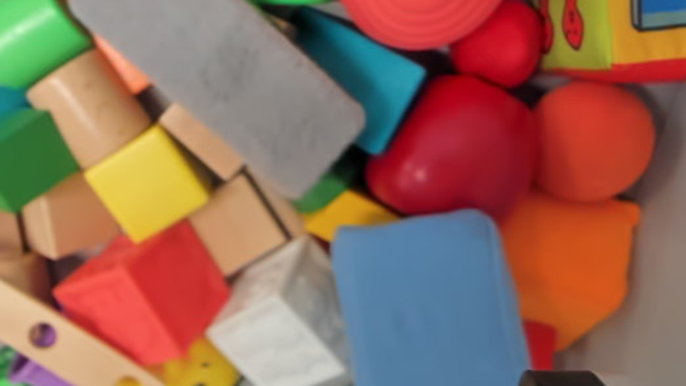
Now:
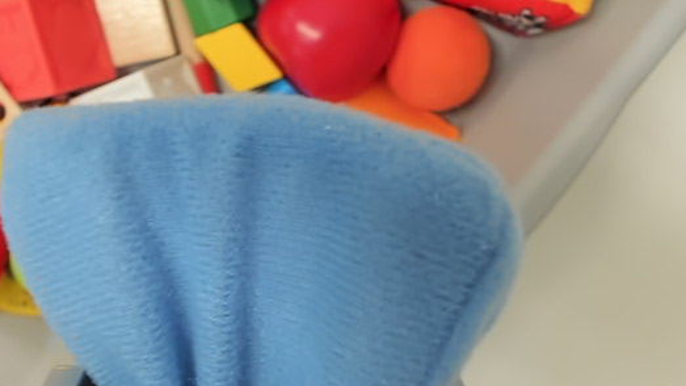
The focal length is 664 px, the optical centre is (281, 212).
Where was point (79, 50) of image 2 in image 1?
[190, 284]
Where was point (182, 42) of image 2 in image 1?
[290, 226]
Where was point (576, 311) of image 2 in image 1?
out of view
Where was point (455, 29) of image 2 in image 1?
[607, 112]
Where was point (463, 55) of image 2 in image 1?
[627, 138]
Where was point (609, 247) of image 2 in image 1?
out of view
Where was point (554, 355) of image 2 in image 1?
out of view
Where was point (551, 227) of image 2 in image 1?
out of view
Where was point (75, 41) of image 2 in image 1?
[183, 277]
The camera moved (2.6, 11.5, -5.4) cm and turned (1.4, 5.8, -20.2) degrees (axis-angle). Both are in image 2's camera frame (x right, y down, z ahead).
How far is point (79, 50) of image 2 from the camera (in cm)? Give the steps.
Match in image 1: (190, 284)
Lens distortion: small
Without the rotation = (190, 284) rotated by (-1.4, -5.8, 20.2) degrees = (99, 253)
Shift in y = 253 - 50 = 203 px
Pixels from centre = 253 - 212 = 41 px
Depth = (focal length · move down - pixels from centre · move ahead) / shift = (664 · 11.5 - 41 · (-5.4)) / 203 = (7636 - (-221.4)) / 203 = 7857.4 / 203 = 38.7 cm
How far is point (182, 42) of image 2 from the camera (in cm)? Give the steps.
Match in image 1: (290, 226)
Lens distortion: small
Without the rotation = (290, 226) rotated by (-1.4, -5.8, 20.2) degrees = (216, 232)
Shift in y = 232 - 42 = 190 px
Pixels from centre = 232 - 212 = 20 px
Depth = (focal length · move down - pixels from centre · move ahead) / shift = (664 · 11.5 - 20 · (-5.4)) / 190 = (7636 - (-108)) / 190 = 7744 / 190 = 40.8 cm
